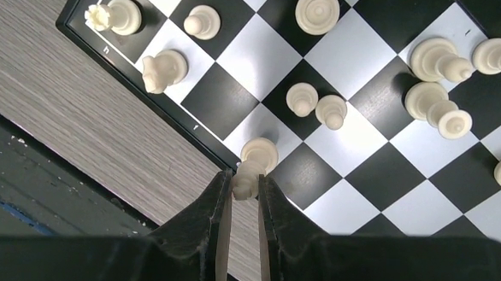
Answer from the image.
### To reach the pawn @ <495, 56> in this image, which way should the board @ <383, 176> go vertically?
Up

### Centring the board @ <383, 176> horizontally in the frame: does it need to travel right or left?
Left

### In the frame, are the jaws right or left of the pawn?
Left

